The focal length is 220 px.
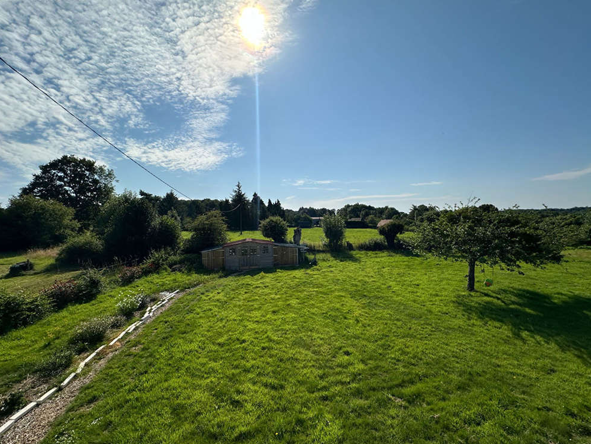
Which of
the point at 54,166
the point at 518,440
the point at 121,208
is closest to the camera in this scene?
the point at 518,440

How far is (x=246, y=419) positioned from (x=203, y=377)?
227 cm

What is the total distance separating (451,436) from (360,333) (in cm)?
454

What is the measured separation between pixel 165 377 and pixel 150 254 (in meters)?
19.5

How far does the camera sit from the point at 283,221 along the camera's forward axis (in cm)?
3294

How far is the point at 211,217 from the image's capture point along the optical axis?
2686cm

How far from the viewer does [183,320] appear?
36.3 feet

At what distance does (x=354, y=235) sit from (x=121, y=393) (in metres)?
42.1

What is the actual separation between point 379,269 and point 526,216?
36.0ft

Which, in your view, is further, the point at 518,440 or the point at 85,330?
the point at 85,330

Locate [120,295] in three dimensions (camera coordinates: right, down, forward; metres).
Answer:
(-11.06, 4.68, 14.41)

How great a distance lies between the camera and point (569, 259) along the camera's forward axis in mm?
23678

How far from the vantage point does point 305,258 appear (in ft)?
85.7

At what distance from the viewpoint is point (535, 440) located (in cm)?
464

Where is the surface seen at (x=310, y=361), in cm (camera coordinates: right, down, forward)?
(55, 474, 757)

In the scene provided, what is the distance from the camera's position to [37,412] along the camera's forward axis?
618cm

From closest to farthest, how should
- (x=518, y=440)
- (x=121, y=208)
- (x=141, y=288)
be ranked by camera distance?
1. (x=518, y=440)
2. (x=141, y=288)
3. (x=121, y=208)

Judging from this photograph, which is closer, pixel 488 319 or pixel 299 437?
pixel 299 437

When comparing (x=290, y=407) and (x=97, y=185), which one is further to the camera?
(x=97, y=185)

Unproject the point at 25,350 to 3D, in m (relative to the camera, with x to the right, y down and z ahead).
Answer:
(-10.45, 4.98, 9.02)

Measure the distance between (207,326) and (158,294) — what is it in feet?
24.6

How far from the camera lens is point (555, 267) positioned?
20.3m

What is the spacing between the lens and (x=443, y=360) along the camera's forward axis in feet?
24.5
